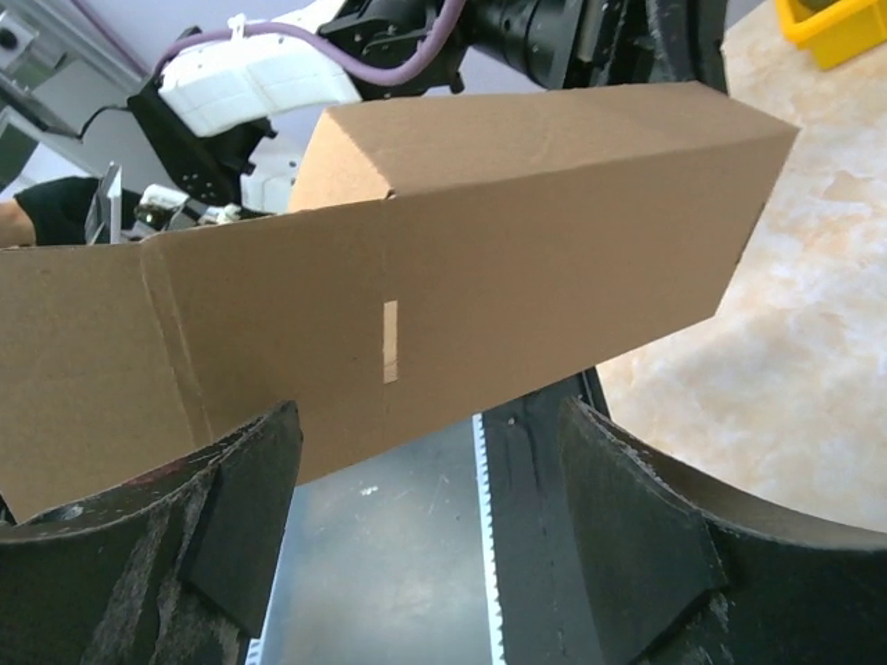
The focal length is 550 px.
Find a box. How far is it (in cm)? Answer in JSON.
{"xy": [476, 248], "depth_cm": 15.1}
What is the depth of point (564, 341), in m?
0.203
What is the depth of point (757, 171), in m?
0.205
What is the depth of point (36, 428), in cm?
12.0
